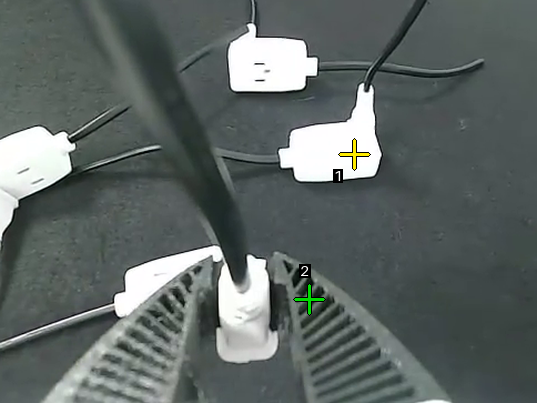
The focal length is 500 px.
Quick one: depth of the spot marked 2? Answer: 11.2cm
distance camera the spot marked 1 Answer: 28.0cm
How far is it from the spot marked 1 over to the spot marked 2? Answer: 17.8cm
